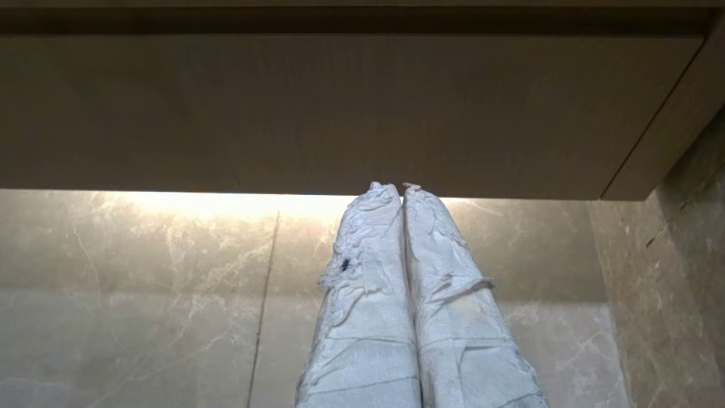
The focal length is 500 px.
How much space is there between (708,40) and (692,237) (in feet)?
0.795

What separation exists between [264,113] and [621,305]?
1.955ft

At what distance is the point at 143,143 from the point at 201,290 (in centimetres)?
29.9

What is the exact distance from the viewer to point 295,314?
78.6 cm

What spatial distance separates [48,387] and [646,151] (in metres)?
0.889

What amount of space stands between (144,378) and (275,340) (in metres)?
0.203

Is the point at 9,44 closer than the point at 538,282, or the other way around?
the point at 9,44

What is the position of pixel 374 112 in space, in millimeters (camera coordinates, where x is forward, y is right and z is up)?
(554, 13, 98)

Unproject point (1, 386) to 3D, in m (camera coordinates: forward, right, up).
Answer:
(0.746, -0.554, -0.281)

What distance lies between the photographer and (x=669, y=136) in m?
0.562

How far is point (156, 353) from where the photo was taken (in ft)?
2.490

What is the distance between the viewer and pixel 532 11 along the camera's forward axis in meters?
0.447

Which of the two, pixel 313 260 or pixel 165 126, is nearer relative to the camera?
pixel 165 126

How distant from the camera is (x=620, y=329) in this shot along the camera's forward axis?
2.470ft

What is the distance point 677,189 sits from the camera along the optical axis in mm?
622

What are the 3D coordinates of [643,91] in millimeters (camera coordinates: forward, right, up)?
(511, 283, 112)

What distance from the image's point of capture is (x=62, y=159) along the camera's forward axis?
64.0 cm

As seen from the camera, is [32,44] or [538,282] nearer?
[32,44]

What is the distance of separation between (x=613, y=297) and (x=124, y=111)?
73.7cm

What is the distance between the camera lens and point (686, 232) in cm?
60.1

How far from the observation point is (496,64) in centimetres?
49.1
